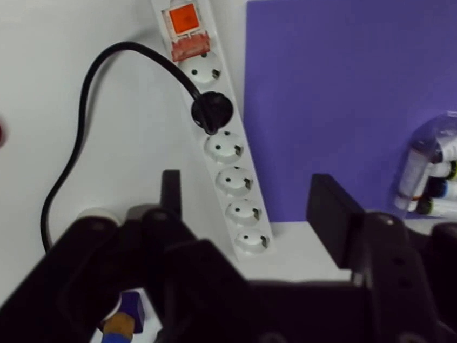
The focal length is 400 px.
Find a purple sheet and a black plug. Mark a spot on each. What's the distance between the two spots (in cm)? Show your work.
Purple sheet: pixel (366, 62), depth ≈ 38.7 cm
Black plug: pixel (213, 106), depth ≈ 36.3 cm
Offset in the image plane ≈ 15.8 cm
Depth offset = 38.7 − 36.3 = 2.4 cm
Total distance = √(offset in the image plane² + depth offset²) = √(15.8² + 2.4²) = 16.0 cm
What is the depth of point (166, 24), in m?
0.34
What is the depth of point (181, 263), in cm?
9.4
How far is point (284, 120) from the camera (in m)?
0.42
